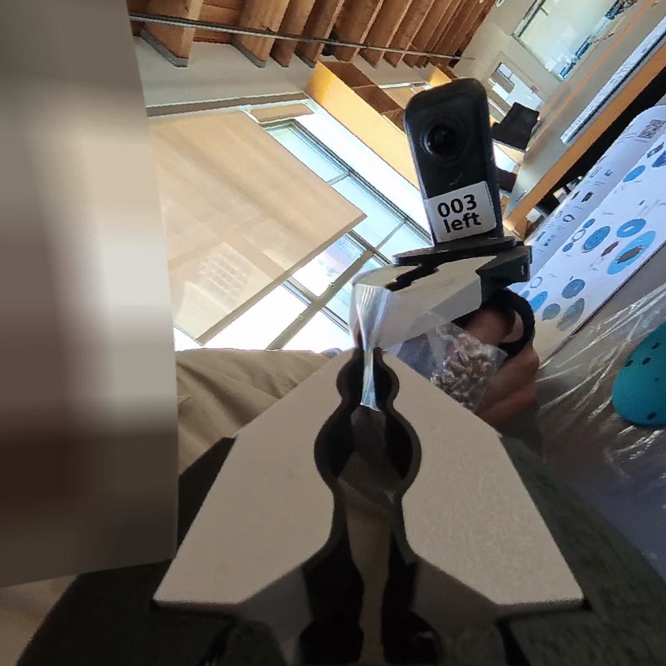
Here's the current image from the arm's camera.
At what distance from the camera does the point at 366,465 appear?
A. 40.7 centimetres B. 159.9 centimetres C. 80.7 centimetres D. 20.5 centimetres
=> A
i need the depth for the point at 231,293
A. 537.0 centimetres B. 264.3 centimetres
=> B
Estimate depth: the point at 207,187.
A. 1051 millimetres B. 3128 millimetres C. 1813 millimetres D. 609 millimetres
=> B
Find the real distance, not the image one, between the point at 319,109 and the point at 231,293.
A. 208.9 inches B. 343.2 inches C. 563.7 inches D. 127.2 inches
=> D
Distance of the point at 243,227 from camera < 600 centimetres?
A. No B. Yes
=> B
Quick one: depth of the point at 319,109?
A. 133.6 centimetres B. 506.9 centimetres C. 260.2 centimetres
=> B
